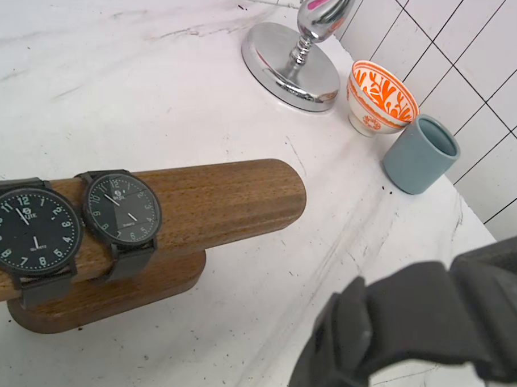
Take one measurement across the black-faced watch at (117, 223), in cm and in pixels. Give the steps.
True size ≈ 3.7 cm
Endpoints: (87, 228), (161, 218)
Size in the image = √((161 − 87)² + (228 − 218)²) = 75 px
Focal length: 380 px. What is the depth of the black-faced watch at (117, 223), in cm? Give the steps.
Distance = focal length × true size / size in the image = 380 × 3.7 / 75 = 18.7 cm
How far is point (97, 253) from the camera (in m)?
0.19
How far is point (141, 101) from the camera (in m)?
0.37
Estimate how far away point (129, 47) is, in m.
0.40
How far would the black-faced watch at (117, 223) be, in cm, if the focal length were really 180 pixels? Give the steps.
Distance = focal length × true size / size in the image = 180 × 3.7 / 75 = 8.9 cm
